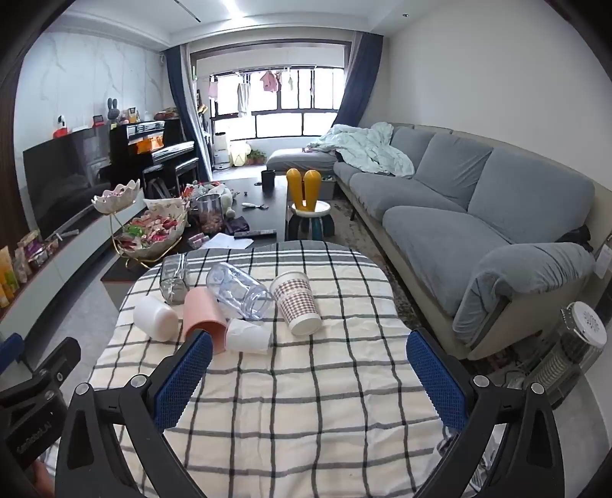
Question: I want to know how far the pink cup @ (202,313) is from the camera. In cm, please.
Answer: 31.7 cm.

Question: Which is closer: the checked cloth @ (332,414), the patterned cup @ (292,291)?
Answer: The checked cloth.

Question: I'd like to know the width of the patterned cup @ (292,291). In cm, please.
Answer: 5.5 cm.

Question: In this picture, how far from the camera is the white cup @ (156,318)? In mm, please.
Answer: 318 mm.

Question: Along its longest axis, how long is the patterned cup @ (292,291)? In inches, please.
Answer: 4.2 in.

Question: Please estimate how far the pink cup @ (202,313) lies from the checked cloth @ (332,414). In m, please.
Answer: 0.229 m.

